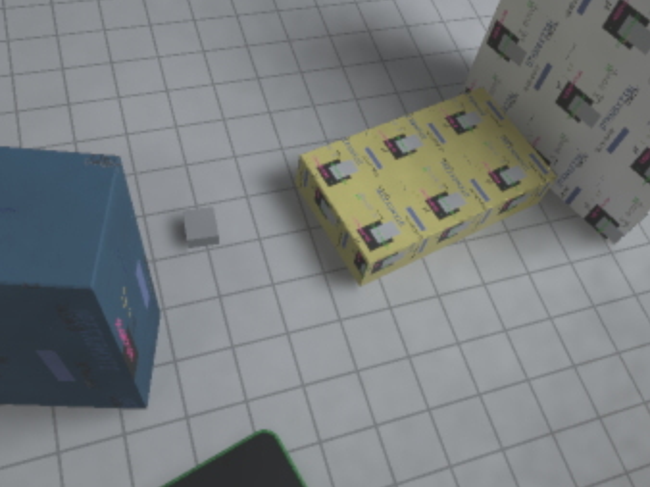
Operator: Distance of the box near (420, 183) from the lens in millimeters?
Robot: 430
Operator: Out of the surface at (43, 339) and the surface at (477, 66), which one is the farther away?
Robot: surface at (477, 66)
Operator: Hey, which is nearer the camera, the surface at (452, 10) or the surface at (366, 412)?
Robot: surface at (366, 412)
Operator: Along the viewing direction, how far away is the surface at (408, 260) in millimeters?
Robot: 432
